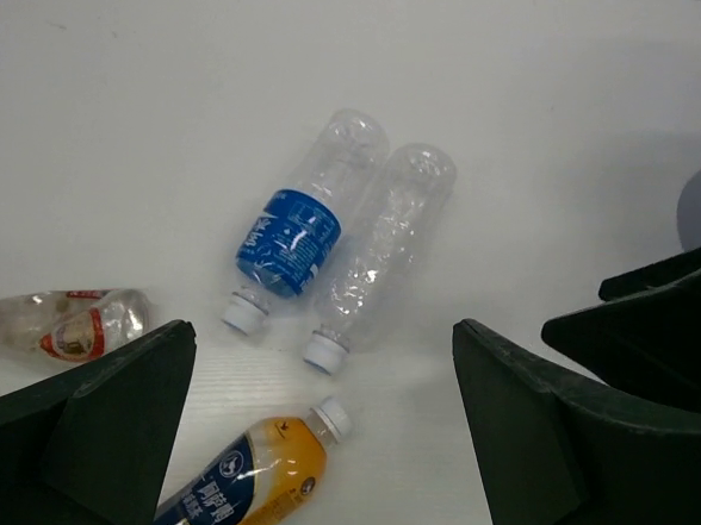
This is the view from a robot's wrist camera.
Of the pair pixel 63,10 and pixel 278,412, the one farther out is pixel 63,10.
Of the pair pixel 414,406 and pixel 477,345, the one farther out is pixel 414,406.
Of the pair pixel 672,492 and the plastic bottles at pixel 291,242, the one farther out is the plastic bottles at pixel 291,242.
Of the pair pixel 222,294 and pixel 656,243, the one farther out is pixel 656,243.
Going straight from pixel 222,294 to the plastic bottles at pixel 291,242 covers 9 cm.
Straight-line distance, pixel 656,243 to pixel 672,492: 49 cm.
